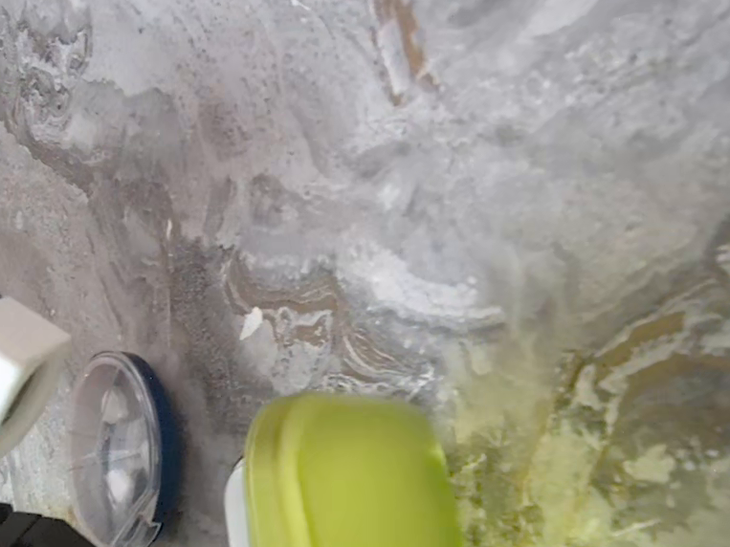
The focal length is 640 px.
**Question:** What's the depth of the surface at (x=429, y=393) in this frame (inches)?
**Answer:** around 6.5 inches

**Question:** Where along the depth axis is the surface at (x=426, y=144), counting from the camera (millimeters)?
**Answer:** around 174 millimeters

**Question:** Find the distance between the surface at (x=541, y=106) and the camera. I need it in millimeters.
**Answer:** around 155 millimeters

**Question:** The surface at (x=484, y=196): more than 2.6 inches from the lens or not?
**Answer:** yes

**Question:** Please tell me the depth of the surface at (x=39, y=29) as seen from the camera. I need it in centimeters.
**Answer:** around 34.9 centimeters

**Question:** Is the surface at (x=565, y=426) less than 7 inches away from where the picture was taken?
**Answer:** yes

